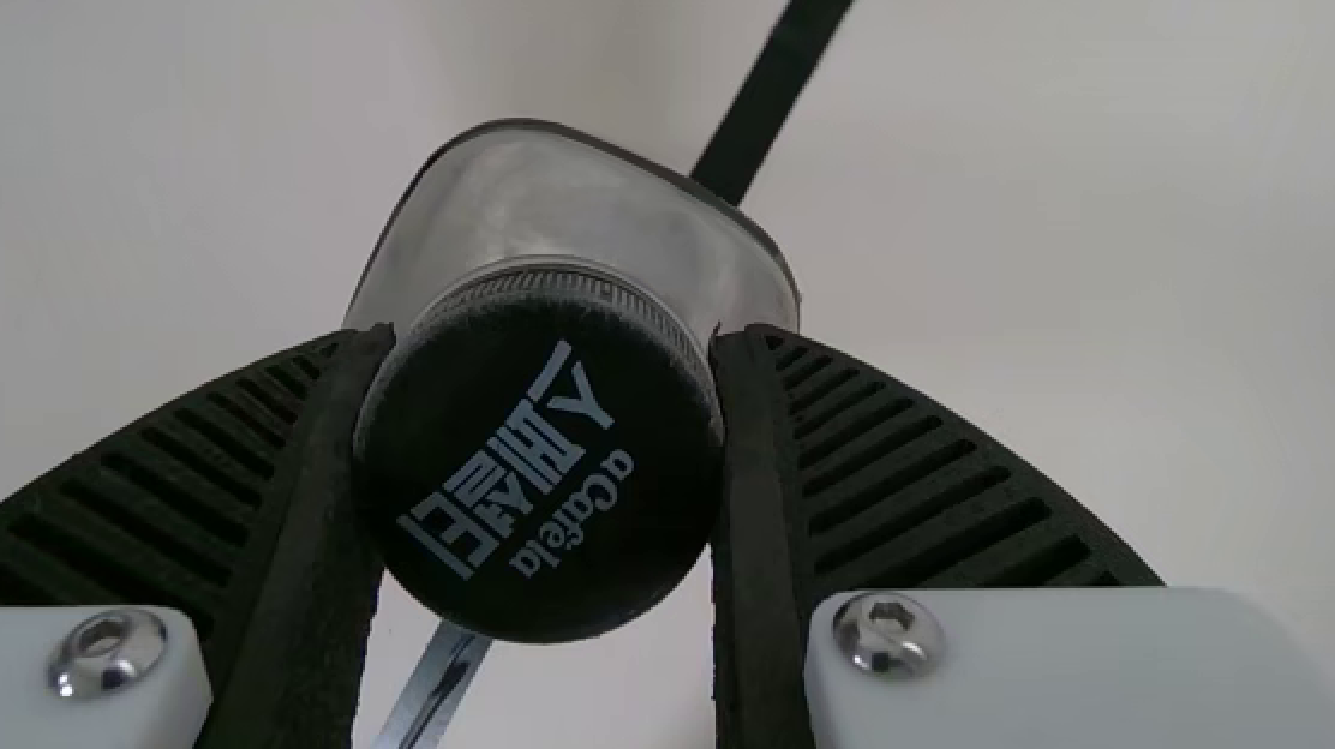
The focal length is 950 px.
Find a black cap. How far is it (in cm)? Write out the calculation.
Position in the image: (536, 447)
Edge pixels: (537, 267), (537, 639)
Apparent size = 639 - 267 = 372 px
Real size ≈ 4.0 cm
Depth = focal length × real size / apparent size = 950 × 4.0 / 372 = 10.2 cm
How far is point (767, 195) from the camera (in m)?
0.310
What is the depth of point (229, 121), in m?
0.291
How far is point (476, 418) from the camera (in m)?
0.095
